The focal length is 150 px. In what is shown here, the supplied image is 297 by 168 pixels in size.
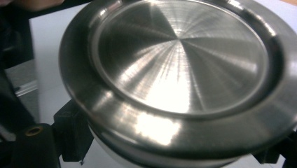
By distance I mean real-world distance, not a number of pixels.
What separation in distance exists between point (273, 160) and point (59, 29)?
0.393m

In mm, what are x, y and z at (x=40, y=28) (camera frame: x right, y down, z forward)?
(-241, -124, 337)

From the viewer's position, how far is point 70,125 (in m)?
0.071

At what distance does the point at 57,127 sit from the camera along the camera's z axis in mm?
71

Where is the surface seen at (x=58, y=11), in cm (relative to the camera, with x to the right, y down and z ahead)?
(-22.2, -18.2, 37.6)

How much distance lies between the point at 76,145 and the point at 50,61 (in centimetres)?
25.1

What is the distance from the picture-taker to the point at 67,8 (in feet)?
1.252

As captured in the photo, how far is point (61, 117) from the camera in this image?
7.0cm

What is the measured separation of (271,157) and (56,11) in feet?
1.542

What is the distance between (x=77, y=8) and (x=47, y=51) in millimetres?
155

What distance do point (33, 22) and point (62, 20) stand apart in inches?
2.79

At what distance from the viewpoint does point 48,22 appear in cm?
34.8

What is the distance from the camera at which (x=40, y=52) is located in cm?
28.7

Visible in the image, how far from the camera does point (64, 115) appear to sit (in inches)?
2.76

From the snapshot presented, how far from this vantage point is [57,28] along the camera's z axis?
0.333m

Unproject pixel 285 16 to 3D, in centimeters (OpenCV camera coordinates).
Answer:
(26.9, -13.2, 29.7)

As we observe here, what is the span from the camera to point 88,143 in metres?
0.084
